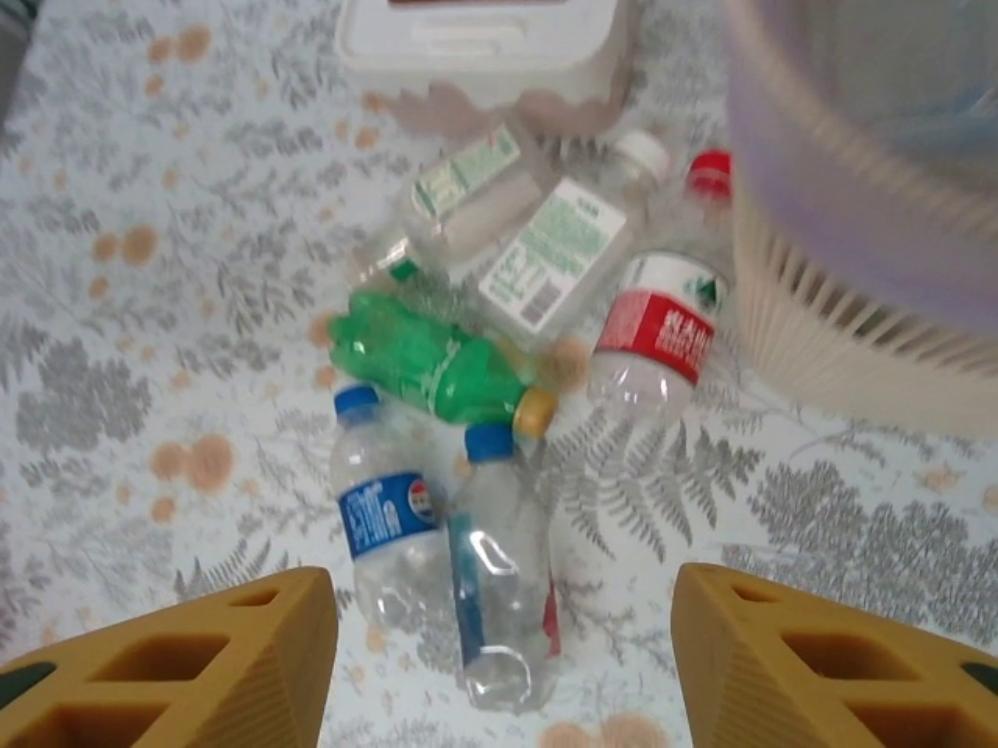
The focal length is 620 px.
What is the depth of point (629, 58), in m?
0.41
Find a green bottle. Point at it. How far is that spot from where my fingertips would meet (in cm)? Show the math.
Where the fingertips would meet: pixel (504, 596), depth ≈ 9.4 cm
Green bottle: pixel (448, 373), depth ≈ 37.6 cm
Ahead = object depth - fingertip depth = 37.6 - 9.4 = 28.2 cm
Right of the fingertips ≈ -3.3 cm
Down from the fingertips ≈ -3.4 cm
Straight-line distance = √(ahead² + right² + down²) = √(28.2² + (-3.3)² + (-3.4)²) = 28.6 cm
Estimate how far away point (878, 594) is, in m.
0.34
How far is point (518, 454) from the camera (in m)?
0.40
